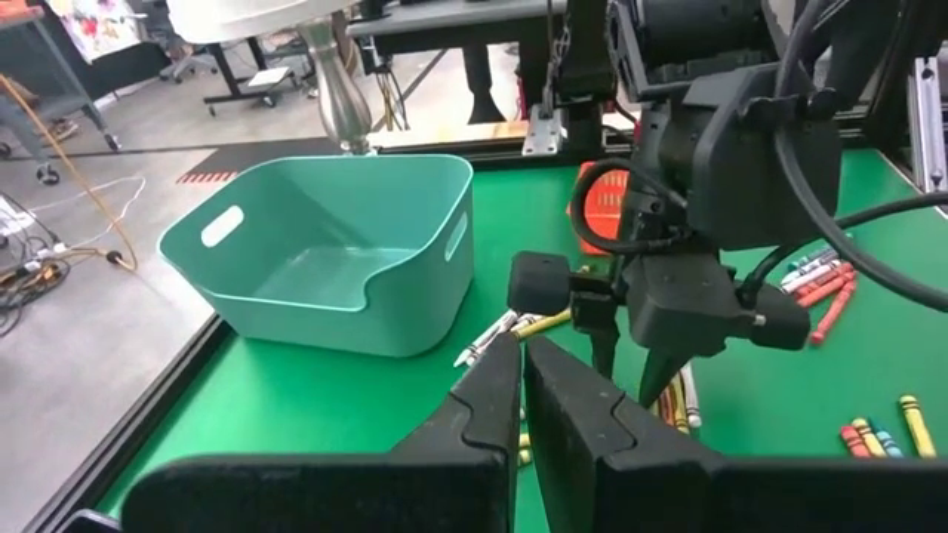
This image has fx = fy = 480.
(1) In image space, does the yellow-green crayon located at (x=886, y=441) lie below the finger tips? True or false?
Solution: true
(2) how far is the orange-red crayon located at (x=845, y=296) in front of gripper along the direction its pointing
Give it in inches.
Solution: 10.8
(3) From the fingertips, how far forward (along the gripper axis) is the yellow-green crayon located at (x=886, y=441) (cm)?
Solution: 15.3
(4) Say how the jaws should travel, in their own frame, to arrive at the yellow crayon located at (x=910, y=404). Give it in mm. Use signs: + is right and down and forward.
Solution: [280, 139, 174]
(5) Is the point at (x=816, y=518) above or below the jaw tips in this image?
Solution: below
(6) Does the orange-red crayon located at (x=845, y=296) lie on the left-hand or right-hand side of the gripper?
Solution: right
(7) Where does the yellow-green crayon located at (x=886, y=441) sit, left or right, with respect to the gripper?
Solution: right
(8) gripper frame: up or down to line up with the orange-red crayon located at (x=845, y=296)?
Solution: down
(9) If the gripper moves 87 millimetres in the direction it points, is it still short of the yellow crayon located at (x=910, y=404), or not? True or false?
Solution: true
